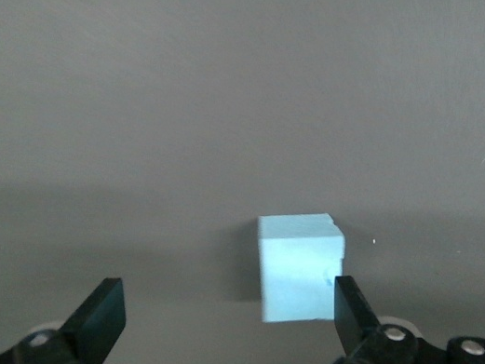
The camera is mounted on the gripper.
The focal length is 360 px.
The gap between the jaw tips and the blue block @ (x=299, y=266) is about 109 millimeters.
